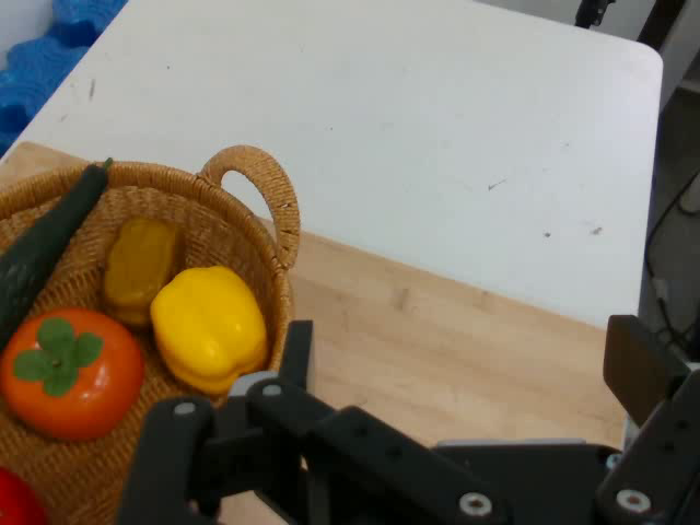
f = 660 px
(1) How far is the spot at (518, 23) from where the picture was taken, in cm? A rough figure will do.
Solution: 77 cm
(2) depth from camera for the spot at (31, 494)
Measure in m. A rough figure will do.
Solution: 0.42 m
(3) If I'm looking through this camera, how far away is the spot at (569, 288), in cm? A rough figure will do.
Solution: 57 cm
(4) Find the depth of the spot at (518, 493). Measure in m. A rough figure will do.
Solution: 0.11 m
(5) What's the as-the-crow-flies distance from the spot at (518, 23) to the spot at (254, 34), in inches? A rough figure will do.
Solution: 12 in
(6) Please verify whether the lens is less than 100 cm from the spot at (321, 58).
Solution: Yes
